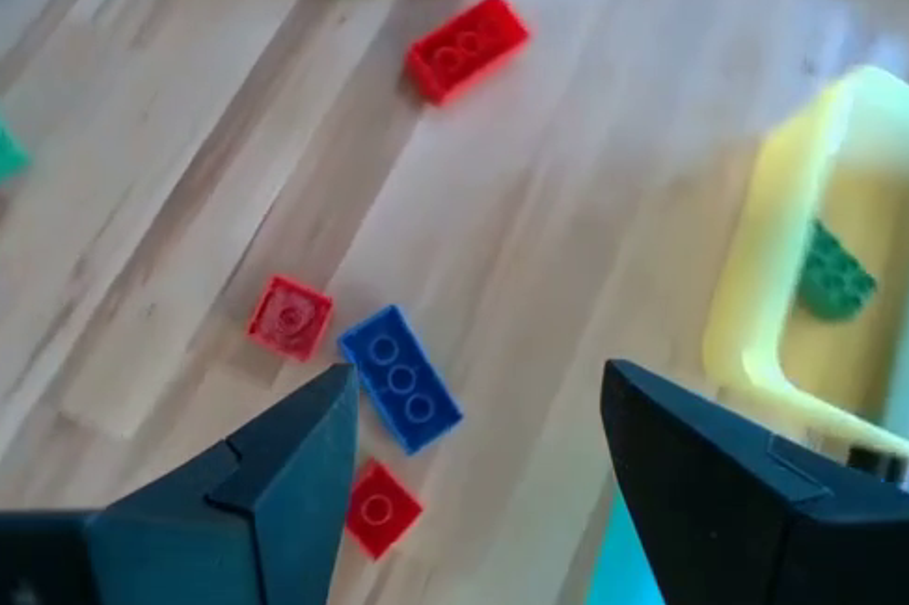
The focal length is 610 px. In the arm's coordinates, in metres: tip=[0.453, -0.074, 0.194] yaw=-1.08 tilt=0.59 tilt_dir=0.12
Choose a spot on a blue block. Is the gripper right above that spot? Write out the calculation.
Blue block: pixel (412, 401)
Where the gripper would land: (355, 393)
Offset right in the image ≈ 0.025 m
Offset up in the image ≈ -0.003 m
Image right, in the arm's axes = (cos(yaw), sin(yaw)) = (cos(-1.08), sin(-1.08)) = (0.471, -0.882)
Image up, in the arm's axes = (-sin(yaw), cos(yaw)) = (0.882, 0.471)
Move = offset right × image right + offset up × image up = 0.025 × (0.471, -0.882) + (-0.003) × (0.882, 0.471) = (0.009, -0.023) m
Goal = tip + move = (0.453, -0.074) + (0.009, -0.023) = (0.462, -0.097) m
Distance to move = √(0.009² + (-0.023)²) = 0.025 m
Lined up (within 0.02 m)? 0.025 ≥ 0.02, so no
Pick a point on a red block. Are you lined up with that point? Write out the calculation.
Red block: pixel (462, 51)
Where the gripper would land: (355, 393)
Offset right in the image ≈ 0.048 m
Offset up in the image ≈ 0.179 m
Image right, in the arm's axes = (cos(yaw), sin(yaw)) = (cos(-1.08), sin(-1.08)) = (0.471, -0.882)
Image up, in the arm's axes = (-sin(yaw), cos(yaw)) = (0.882, 0.471)
Move = offset right × image right + offset up × image up = 0.048 × (0.471, -0.882) + 0.179 × (0.882, 0.471) = (0.180, 0.042) m
Goal = tip + move = (0.453, -0.074) + (0.180, 0.042) = (0.633, -0.032) m
Distance to move = √(0.180² + 0.042²) = 0.185 m
Lined up (within 0.02 m)? 0.185 ≥ 0.02, so no
